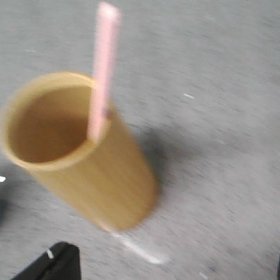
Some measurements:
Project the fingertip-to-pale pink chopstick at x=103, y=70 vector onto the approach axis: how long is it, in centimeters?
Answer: Approximately 11.4 cm
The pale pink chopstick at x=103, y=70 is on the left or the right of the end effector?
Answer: Left
